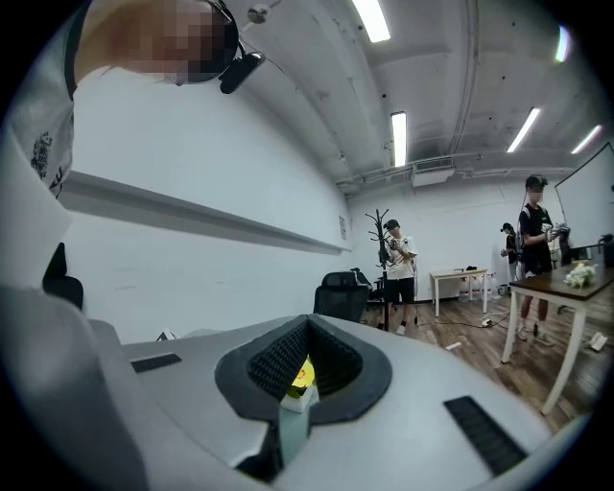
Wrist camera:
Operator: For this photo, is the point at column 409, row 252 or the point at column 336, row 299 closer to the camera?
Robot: the point at column 336, row 299
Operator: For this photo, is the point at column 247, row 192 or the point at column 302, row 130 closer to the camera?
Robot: the point at column 247, row 192
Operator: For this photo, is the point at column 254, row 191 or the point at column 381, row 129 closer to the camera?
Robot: the point at column 254, row 191
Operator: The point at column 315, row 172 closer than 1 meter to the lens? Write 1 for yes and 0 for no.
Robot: 0
